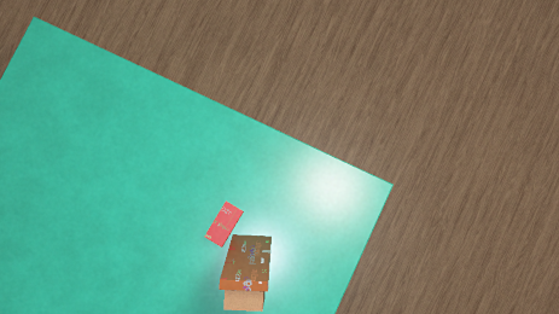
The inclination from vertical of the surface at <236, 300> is 90 deg.
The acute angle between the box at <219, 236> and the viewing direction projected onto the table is 28 deg.
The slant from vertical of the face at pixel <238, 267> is 15 deg.
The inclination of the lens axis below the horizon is 83 deg.
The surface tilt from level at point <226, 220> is 0 deg.
